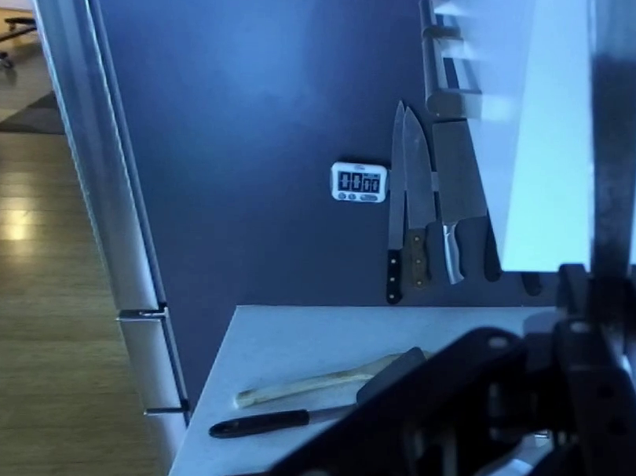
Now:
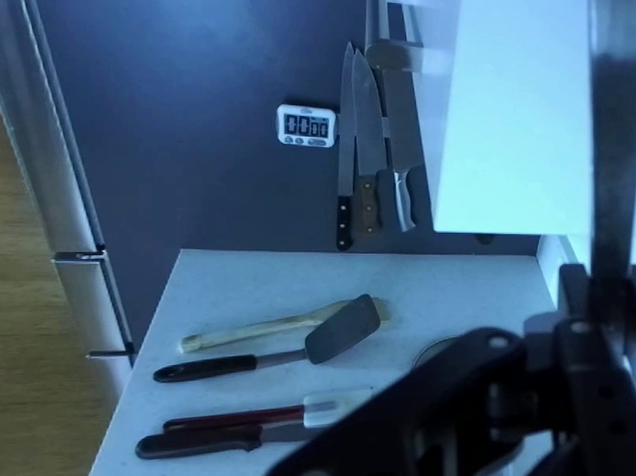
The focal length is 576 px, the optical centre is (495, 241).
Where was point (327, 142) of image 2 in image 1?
[379, 197]
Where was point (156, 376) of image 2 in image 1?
[212, 431]
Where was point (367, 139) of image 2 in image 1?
[417, 194]
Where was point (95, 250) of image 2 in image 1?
[157, 308]
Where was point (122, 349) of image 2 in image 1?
[177, 406]
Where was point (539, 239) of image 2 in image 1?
hidden
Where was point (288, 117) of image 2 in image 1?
[342, 174]
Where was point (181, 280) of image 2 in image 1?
[237, 335]
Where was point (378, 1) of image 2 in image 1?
[435, 55]
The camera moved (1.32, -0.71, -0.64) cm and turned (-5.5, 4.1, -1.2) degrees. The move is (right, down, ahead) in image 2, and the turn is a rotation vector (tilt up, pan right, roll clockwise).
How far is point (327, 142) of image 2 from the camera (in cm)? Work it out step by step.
Match in image 1: (379, 197)
Lens distortion: small
With the camera's turn undone = (379, 197) rotated by (5.5, -4.1, 1.2) degrees = (335, 137)
Disparity in x = 335 - 327 = 8 px, too small to triangulate
Depth by eye ≈ 91.6 cm
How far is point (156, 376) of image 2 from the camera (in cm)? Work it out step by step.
Match in image 1: (212, 431)
Lens distortion: small
With the camera's turn undone = (212, 431) rotated by (5.5, -4.1, 1.2) degrees = (164, 371)
Disparity in x = 164 - 156 = 8 px, too small to triangulate
Depth by eye ≈ 77.6 cm
